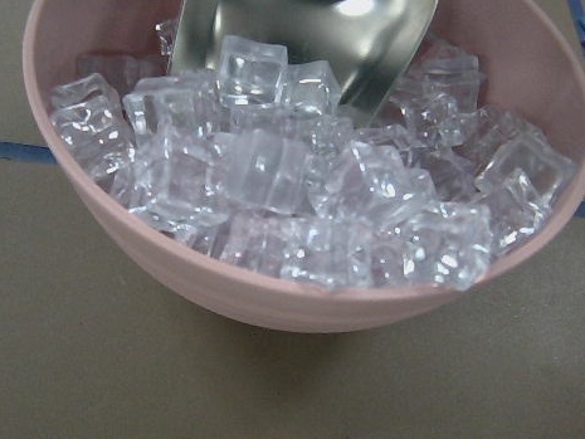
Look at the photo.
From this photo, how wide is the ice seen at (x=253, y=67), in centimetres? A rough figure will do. approximately 3 centimetres
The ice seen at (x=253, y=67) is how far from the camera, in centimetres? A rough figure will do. approximately 24 centimetres
